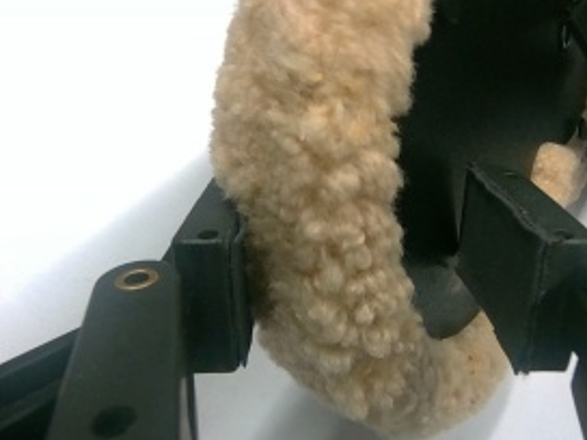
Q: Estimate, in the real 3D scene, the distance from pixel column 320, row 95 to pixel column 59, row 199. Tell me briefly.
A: As the crow flies, pixel column 320, row 95 to pixel column 59, row 199 is 5.0 inches.
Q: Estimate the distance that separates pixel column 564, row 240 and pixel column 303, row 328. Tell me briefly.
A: Measured in 3D, the distance from pixel column 564, row 240 to pixel column 303, row 328 is 1.8 inches.
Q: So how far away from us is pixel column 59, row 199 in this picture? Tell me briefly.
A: Measured from the camera, pixel column 59, row 199 is 6.6 inches away.
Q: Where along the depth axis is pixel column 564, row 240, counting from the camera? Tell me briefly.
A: The camera sees pixel column 564, row 240 at a depth of 2.8 inches.
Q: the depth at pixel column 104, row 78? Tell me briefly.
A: The z-distance from the camera to pixel column 104, row 78 is 8.1 inches.
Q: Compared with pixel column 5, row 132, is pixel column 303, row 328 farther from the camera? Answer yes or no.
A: no
